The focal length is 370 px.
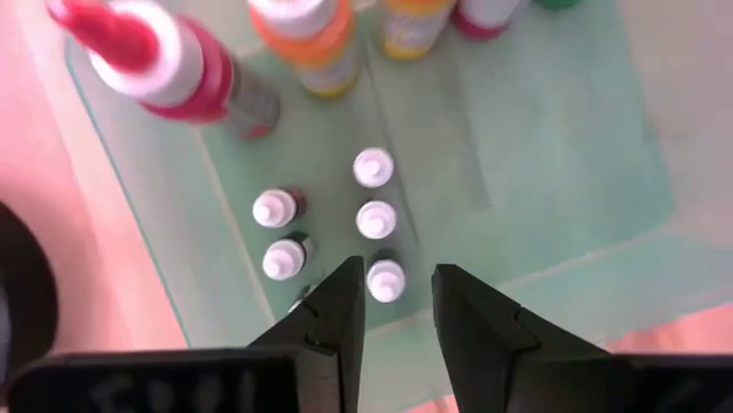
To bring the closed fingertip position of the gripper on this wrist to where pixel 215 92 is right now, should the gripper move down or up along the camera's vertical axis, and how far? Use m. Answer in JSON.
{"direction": "up", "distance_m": 0.059}

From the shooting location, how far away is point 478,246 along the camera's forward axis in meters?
0.206

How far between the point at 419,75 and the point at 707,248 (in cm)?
18.6

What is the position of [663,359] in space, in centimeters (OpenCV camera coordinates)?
(2.9, 1.5, 3.6)

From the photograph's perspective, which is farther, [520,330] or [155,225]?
[155,225]

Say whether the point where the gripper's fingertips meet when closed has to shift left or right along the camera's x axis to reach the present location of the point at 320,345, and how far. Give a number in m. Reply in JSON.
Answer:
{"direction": "left", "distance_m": 0.018}

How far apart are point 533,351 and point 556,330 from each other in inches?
0.42

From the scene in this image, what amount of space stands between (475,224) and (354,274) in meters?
0.129

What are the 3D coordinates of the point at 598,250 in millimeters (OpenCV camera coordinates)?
(127, 23, 205)

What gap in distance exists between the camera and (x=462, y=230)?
0.673 feet

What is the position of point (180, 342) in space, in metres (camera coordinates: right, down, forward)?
(-0.110, 0.077, 0.213)

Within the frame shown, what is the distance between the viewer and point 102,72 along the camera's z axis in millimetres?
102

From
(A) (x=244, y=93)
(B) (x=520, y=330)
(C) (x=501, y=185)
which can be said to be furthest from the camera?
(C) (x=501, y=185)

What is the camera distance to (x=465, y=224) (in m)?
0.205

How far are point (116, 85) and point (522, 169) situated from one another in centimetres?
18.4

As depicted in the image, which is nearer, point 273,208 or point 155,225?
point 273,208

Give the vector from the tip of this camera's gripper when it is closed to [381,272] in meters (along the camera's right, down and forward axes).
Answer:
(-0.004, 0.010, 0.064)

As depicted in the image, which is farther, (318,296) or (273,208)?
(273,208)

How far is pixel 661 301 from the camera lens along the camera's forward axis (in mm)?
207

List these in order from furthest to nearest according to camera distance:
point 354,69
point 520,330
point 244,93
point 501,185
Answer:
point 501,185
point 354,69
point 244,93
point 520,330

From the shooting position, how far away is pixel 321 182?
0.203 meters

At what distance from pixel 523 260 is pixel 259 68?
0.179m

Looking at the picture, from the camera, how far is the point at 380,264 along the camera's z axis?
17.9cm

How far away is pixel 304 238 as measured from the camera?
0.640 feet

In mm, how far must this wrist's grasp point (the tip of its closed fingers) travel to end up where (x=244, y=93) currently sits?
96

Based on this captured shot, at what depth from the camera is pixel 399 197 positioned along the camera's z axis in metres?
0.204

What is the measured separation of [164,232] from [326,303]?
0.170 metres
